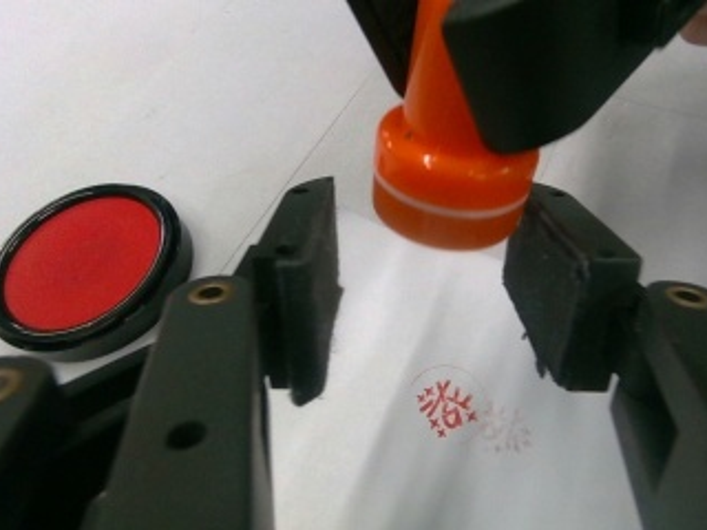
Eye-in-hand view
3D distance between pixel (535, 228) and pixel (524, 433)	6.8 cm
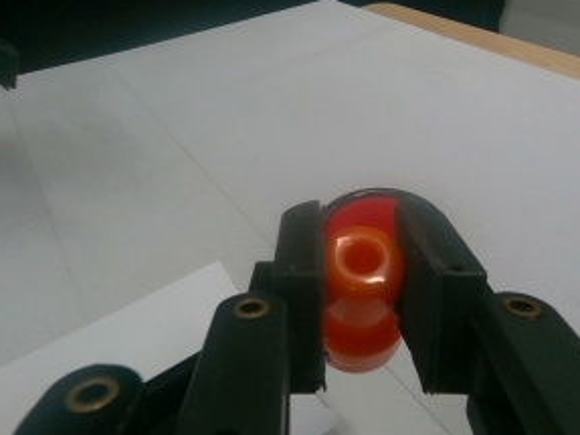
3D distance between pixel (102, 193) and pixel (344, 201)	15.4 cm
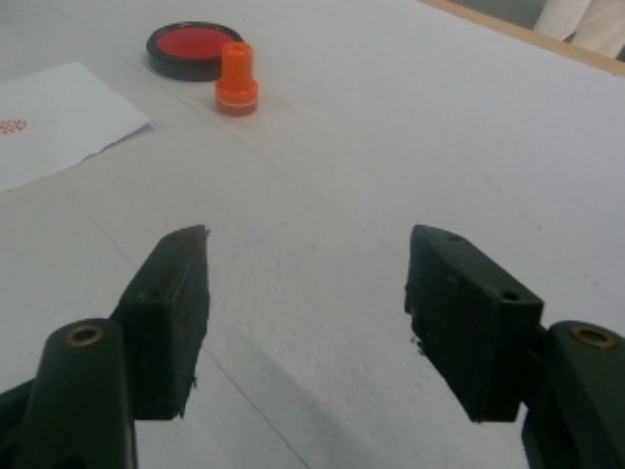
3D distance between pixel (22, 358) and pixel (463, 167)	23.1 cm
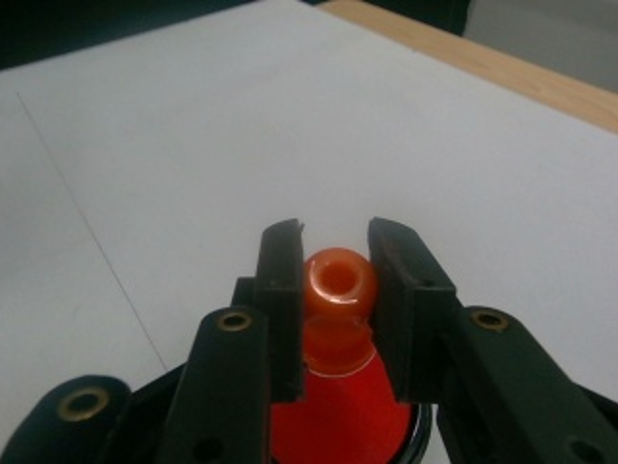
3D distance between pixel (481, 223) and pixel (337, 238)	7.6 cm
